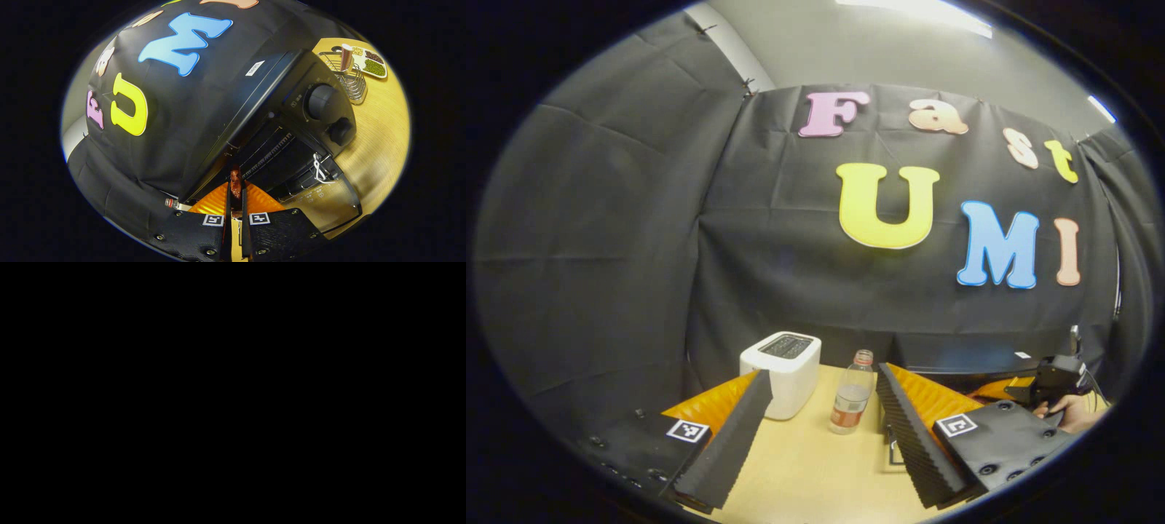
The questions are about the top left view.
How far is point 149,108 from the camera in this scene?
1.336 feet

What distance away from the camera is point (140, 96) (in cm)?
36.0

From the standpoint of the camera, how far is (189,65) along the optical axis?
0.332 metres

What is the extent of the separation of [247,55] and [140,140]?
68.1cm

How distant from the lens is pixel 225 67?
0.346m

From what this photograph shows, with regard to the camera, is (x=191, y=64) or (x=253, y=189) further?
(x=191, y=64)

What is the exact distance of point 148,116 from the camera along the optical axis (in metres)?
0.425

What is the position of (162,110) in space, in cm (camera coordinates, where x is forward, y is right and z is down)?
(41.9, -30.3, -11.0)

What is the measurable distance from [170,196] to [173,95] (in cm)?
74.9

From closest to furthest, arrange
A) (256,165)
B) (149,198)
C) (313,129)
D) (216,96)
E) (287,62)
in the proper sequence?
(287,62)
(313,129)
(256,165)
(216,96)
(149,198)

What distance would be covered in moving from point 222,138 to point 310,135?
0.095 meters

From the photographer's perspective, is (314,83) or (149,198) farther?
(149,198)

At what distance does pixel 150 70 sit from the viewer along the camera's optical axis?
310mm

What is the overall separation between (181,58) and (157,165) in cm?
62.2

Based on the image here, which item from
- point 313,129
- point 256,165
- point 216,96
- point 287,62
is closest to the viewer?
point 287,62

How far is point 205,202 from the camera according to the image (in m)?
0.086

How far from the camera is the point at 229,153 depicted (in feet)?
0.346

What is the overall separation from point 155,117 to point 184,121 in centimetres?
14.6

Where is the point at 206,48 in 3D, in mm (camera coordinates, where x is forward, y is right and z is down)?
(299, -100, -345)

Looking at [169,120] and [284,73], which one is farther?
[169,120]

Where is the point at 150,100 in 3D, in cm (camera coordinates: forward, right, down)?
(38.7, -35.6, -15.9)

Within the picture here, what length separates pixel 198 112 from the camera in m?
0.447

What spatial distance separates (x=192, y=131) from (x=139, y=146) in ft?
1.180
